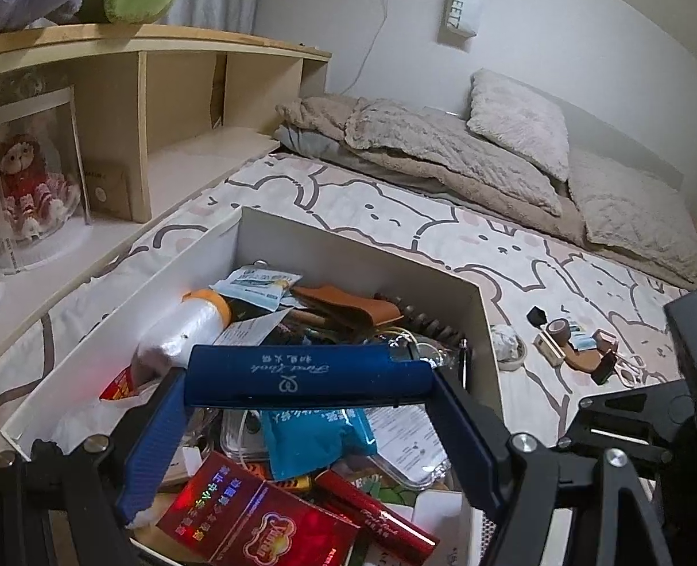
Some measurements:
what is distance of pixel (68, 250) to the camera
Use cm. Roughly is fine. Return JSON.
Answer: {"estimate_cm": 35}
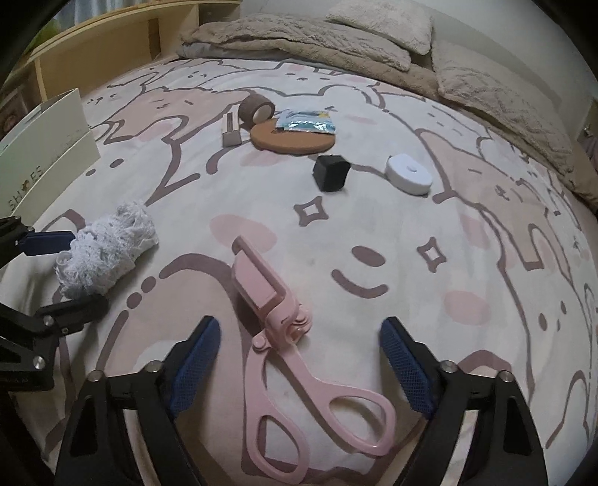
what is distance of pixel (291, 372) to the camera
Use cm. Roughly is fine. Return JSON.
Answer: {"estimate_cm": 10}
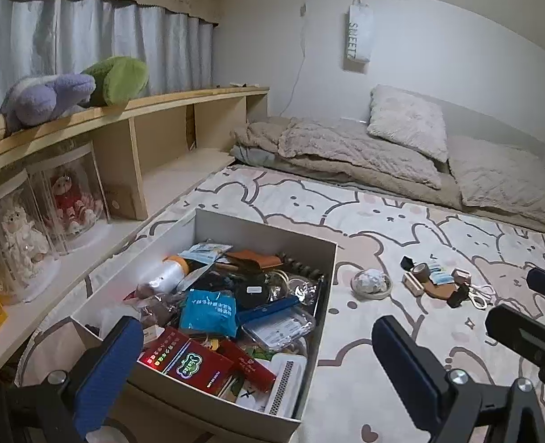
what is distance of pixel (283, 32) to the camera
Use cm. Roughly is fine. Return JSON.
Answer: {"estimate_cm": 119}
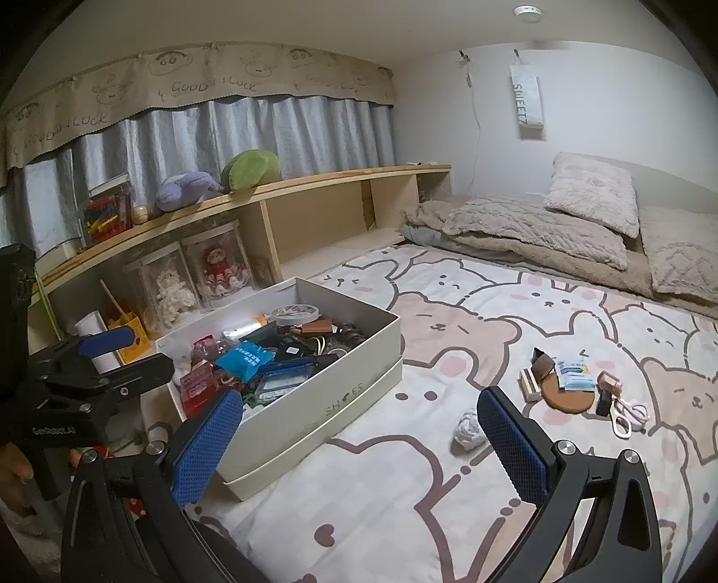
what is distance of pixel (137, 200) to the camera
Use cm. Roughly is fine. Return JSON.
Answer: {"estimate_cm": 58}
